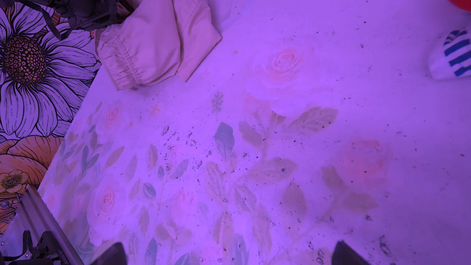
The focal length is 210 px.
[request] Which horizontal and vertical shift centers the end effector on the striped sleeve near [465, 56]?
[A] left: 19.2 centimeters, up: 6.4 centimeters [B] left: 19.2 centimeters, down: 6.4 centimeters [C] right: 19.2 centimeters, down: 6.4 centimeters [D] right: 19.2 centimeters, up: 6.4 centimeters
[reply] [D]
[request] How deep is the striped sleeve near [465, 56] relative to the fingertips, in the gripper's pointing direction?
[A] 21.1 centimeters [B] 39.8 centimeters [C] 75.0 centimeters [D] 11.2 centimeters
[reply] [D]
